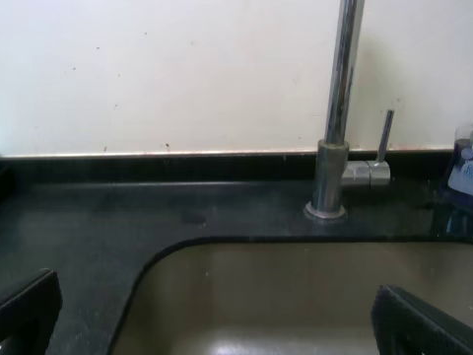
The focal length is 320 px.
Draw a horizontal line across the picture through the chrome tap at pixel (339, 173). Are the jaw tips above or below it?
In the picture, the jaw tips are below the chrome tap at pixel (339, 173).
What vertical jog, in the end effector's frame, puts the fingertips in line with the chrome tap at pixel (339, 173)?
The TCP, moving up or down in gripper coordinates to center on the chrome tap at pixel (339, 173), needs to go 0.095 m down.
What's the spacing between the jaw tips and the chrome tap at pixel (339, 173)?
The distance separating the chrome tap at pixel (339, 173) from the fingertips is 0.319 m.
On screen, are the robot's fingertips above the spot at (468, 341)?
Yes.
